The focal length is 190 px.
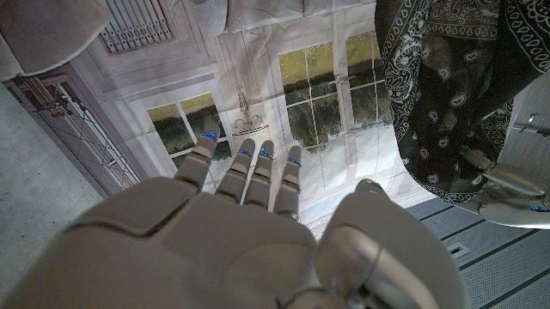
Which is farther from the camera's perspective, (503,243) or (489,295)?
(503,243)

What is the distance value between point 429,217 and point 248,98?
1.942m

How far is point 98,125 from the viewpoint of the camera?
17.77 inches

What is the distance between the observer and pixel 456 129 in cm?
31.9

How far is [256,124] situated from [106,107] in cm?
35.3

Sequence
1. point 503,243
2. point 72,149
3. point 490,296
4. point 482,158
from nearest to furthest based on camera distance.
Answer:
1. point 482,158
2. point 72,149
3. point 490,296
4. point 503,243

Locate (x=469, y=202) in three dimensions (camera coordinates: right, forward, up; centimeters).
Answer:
(35.4, 35.4, -7.2)

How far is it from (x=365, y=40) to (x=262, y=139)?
1.244 feet

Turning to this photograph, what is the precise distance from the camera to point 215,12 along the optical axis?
16.78 inches

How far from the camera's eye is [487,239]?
57.56 inches

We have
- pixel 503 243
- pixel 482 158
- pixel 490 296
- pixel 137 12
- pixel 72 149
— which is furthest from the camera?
pixel 503 243

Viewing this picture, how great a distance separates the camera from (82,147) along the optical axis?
0.453 meters

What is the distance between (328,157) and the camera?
605 millimetres

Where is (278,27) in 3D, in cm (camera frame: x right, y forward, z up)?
(0.1, 46.4, 30.1)

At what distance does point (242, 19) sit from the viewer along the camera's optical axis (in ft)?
1.455

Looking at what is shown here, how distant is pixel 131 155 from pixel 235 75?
0.341 meters

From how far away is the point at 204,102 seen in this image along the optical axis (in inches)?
19.86

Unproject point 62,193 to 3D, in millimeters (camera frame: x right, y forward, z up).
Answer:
(-600, 530, -83)

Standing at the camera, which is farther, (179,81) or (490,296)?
(490,296)

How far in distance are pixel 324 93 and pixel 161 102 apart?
0.433 metres

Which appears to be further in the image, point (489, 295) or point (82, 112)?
point (489, 295)

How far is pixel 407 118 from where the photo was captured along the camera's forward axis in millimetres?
366

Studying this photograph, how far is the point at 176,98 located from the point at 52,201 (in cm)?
41.3
